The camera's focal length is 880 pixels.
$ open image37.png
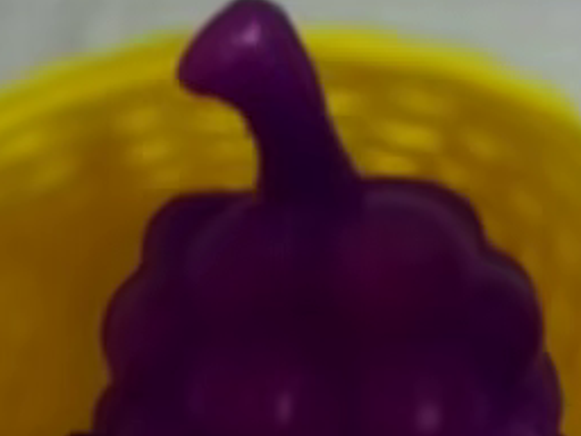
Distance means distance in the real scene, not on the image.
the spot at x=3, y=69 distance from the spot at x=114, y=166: 10.8 cm
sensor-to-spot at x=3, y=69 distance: 32.0 cm
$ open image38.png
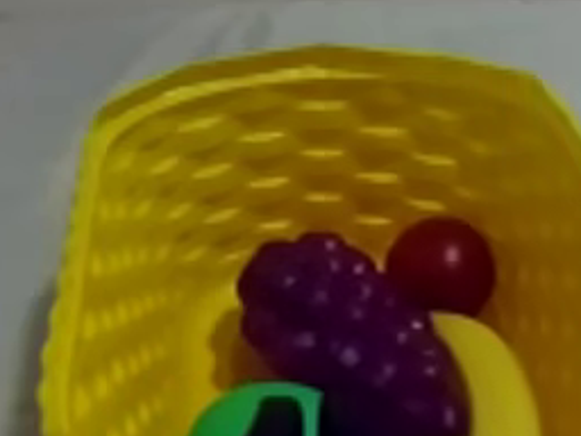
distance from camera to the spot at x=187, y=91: 36.7 cm
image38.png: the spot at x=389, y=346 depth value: 30.8 cm
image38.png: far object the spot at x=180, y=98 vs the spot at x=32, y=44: the spot at x=32, y=44
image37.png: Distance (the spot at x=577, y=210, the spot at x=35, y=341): 16.4 cm
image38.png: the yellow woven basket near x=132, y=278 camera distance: 34.9 cm
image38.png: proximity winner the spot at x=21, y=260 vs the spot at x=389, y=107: the spot at x=389, y=107
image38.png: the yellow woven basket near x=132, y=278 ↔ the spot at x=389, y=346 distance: 10.9 cm
